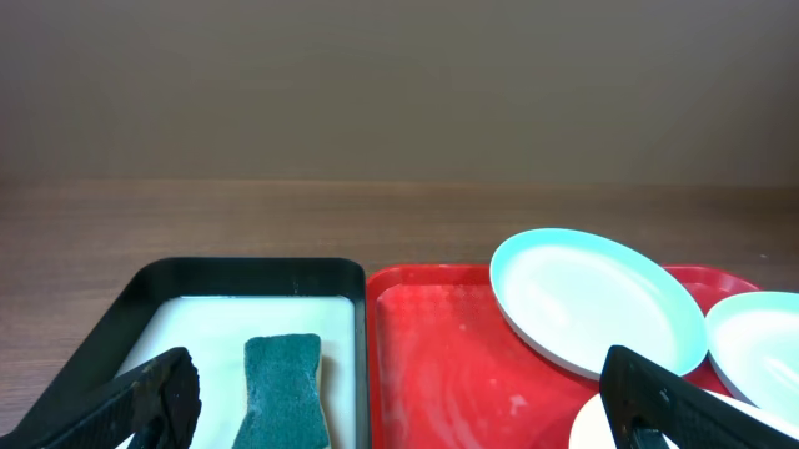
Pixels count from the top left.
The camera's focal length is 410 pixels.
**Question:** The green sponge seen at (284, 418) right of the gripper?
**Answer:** No

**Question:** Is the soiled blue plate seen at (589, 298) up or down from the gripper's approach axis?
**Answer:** Move the gripper down.

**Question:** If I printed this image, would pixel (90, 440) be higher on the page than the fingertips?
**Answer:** No.

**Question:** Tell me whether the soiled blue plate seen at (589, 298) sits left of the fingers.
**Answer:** No

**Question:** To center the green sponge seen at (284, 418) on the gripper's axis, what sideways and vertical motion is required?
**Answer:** Move the gripper 6.7 cm to the left and 13.3 cm down.

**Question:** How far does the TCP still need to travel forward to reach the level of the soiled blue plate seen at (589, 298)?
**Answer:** Looks like 24.8 cm.

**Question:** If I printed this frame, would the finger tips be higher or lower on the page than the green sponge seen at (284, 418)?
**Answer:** The finger tips are higher in the frame.

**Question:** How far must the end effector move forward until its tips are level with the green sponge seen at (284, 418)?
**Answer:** 9.1 cm ahead.

